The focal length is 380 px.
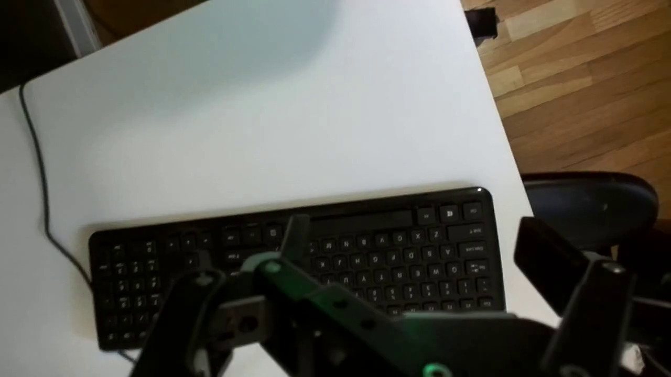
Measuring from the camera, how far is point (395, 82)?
1.347 ft

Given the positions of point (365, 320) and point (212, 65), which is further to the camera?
point (212, 65)

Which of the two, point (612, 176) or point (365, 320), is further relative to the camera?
point (612, 176)

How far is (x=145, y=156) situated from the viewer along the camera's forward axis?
0.442 m

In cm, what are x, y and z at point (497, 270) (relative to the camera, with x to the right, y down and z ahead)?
(16.3, 8.3, 39.4)

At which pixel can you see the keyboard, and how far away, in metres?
[388,257], 0.404 metres

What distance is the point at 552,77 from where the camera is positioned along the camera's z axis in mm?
1070

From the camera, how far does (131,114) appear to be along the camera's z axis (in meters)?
0.438

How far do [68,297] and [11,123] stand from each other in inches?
8.51

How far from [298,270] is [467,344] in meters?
0.051

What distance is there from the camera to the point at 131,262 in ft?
1.429

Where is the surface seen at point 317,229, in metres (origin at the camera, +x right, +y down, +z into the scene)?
(-0.022, 0.043, 0.412)

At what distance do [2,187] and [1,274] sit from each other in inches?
4.22

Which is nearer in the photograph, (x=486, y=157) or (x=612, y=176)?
(x=486, y=157)

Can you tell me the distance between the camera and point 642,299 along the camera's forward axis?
0.112 m

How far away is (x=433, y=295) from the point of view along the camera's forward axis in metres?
0.400

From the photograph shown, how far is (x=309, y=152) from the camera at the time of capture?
425 mm

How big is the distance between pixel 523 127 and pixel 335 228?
0.893 metres
